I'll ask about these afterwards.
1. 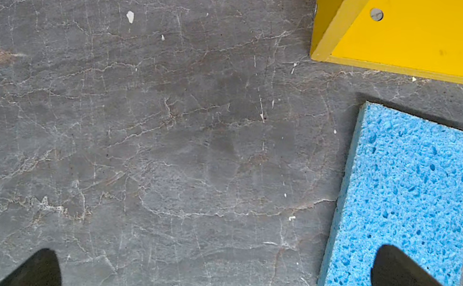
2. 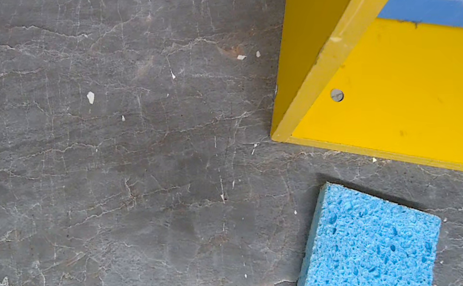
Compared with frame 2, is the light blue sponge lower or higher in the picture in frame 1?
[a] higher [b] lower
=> a
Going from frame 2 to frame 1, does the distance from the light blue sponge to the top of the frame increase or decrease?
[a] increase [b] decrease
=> b
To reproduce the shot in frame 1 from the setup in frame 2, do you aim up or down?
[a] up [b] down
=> b
